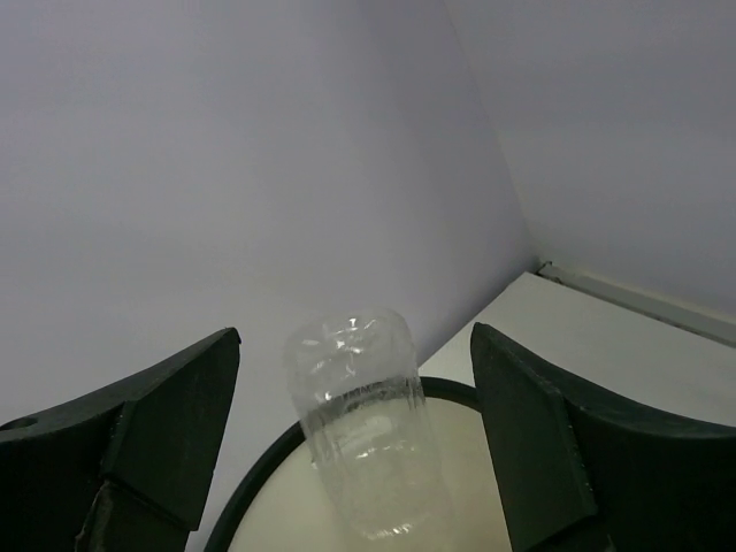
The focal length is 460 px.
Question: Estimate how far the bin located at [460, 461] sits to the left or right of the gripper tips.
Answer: Right by 54 mm.

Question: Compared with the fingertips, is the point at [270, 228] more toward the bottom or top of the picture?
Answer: Top.

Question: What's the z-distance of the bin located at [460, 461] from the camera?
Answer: 246 mm.

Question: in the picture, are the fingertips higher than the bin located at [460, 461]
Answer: Yes.

